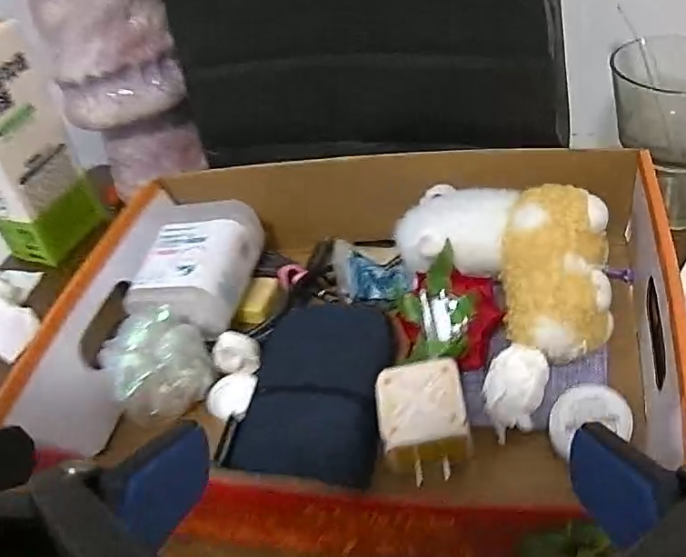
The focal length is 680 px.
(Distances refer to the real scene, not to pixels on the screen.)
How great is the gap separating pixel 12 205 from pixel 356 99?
0.959 ft

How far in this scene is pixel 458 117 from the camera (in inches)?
15.68

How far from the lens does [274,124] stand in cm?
45.0

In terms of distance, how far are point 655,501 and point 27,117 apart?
514 millimetres

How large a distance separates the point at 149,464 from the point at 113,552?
41 millimetres

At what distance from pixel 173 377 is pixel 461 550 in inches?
6.92

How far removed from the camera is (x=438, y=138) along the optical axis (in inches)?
16.30

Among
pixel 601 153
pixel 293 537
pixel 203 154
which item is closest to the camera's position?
pixel 293 537

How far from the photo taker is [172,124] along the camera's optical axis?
0.506 metres

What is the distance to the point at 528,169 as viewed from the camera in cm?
38.0

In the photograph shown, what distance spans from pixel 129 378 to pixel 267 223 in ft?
0.517

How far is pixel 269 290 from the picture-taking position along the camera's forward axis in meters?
0.425

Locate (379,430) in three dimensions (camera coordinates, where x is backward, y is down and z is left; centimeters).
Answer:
(-32.2, 7.3, -1.7)

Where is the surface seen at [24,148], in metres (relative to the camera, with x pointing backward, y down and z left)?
(-0.483, -0.100, 0.252)

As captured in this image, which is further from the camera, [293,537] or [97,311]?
[97,311]

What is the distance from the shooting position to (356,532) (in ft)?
0.842

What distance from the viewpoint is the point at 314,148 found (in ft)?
1.478

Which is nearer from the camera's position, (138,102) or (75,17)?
(75,17)

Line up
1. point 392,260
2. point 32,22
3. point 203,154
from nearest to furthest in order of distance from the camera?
1. point 392,260
2. point 32,22
3. point 203,154

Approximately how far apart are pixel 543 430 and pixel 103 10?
1.276ft

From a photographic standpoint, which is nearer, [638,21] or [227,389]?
[227,389]

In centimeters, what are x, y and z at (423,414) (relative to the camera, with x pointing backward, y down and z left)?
(-29.9, 6.1, -3.6)

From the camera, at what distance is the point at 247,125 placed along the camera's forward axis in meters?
0.457
